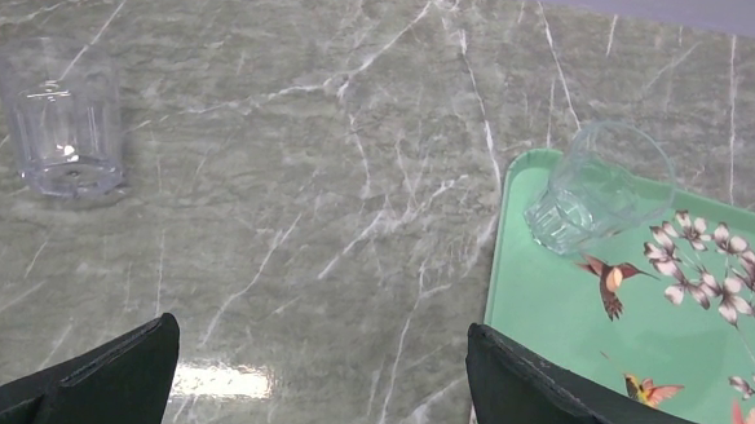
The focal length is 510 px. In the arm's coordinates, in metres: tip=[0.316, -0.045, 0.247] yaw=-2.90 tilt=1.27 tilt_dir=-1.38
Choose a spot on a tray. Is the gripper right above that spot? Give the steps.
Tray: at (537, 322)
Where the gripper would land: (278, 416)
Error right in the picture ≈ 0.206 m
Error up in the picture ≈ 0.080 m
Picture right, in the arm's axes = (cos(yaw), sin(yaw)) = (cos(-2.90), sin(-2.90)) = (-0.971, -0.239)
Picture up, in the arm's axes = (-sin(yaw), cos(yaw)) = (0.239, -0.971)
Move = error right * picture right + error up * picture up = 0.206 * (-0.971, -0.239) + 0.080 * (0.239, -0.971) = (-0.181, -0.127) m
Goal = tip + move = (0.316, -0.045) + (-0.181, -0.127) = (0.135, -0.172) m
Length of the move = sqrt((-0.181)^2 + (-0.127)^2) = 0.221 m
Lined up (within 0.02 m)? 0.221 >= 0.02, so no
